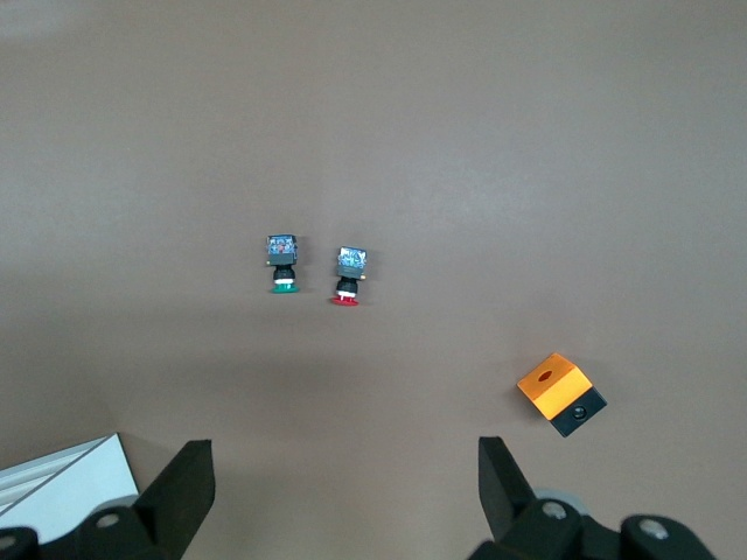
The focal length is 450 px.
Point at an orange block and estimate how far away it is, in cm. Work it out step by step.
Position in the image: (556, 382)
Edge pixels: (534, 402), (576, 366)
Size in pixels = sqrt((576 - 534)**2 + (402 - 366)**2) = 55 px
Real size ~ 7.0 cm
Depth = focal length * real size / size in pixels = 450 * 7.0 / 55 = 57.3 cm
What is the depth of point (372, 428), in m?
0.655
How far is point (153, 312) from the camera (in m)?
0.646
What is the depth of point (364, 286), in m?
0.635
